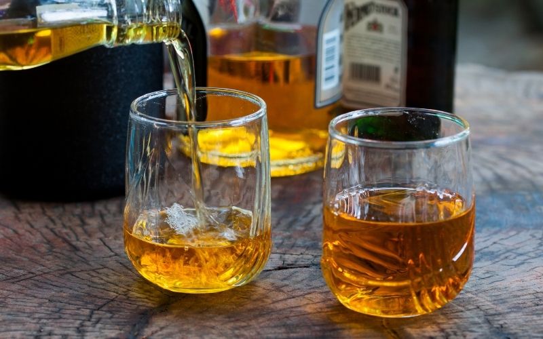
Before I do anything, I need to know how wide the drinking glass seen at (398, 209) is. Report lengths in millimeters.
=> 76 mm wide.
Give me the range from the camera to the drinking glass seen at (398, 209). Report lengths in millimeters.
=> Looks like 718 mm.
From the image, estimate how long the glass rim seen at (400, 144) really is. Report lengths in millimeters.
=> Estimated 70 mm.
